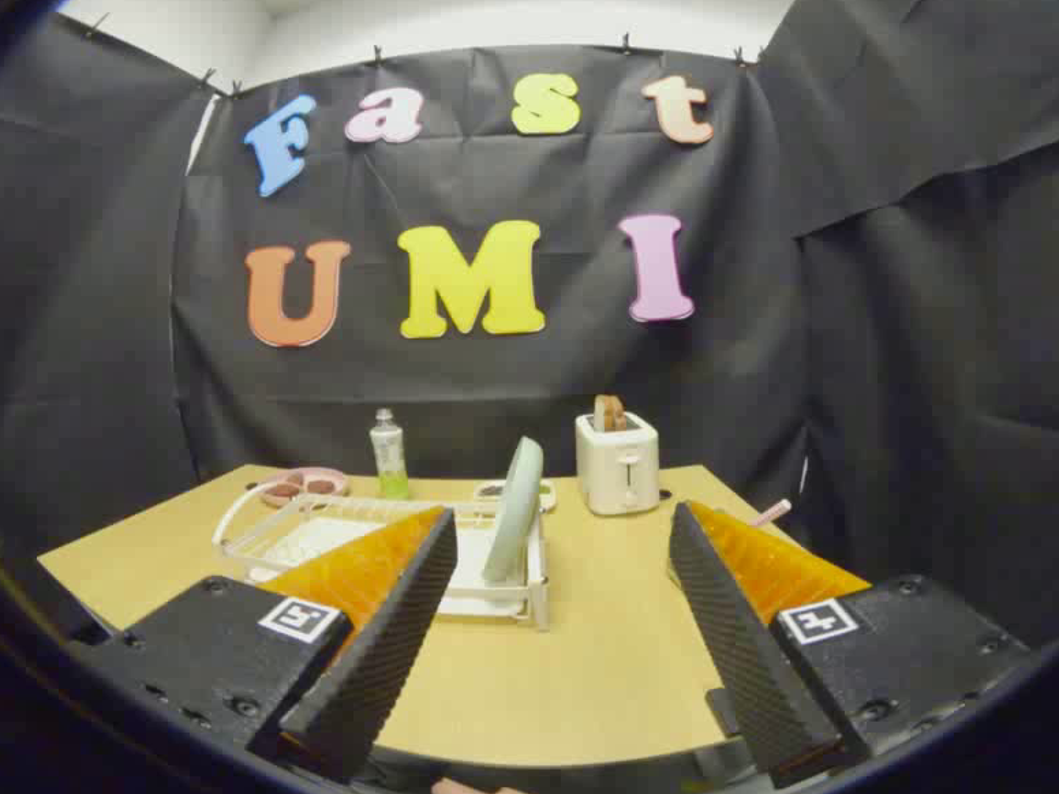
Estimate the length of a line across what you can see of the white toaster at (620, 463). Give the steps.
True span ~ 14.0 cm
Edge pixels: (576, 466), (658, 461)
Apparent span = sqrt((658 - 576)**2 + (466 - 461)**2) = 82 px
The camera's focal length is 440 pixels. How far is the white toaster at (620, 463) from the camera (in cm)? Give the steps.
Distance from the camera = focal length * true span / apparent span = 440 * 14.0 / 82 = 75.1 cm
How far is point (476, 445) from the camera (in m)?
1.025
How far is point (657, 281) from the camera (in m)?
1.096
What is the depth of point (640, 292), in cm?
109.0
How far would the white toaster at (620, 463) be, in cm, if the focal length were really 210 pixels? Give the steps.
Distance from the camera = focal length * true span / apparent span = 210 * 14.0 / 82 = 35.9 cm
